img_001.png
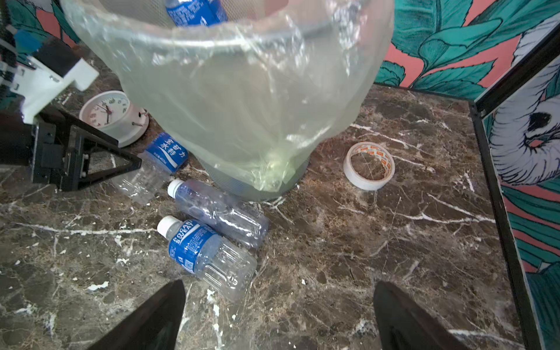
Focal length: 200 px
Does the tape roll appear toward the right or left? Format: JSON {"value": "right"}
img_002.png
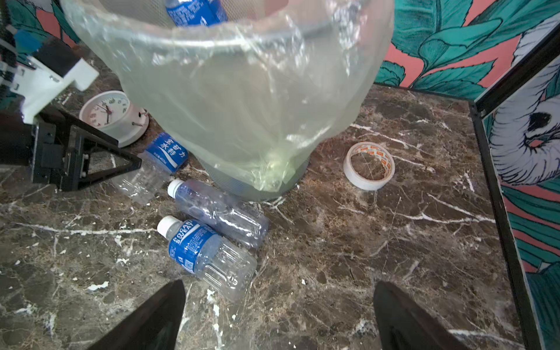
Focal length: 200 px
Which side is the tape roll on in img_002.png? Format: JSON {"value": "right"}
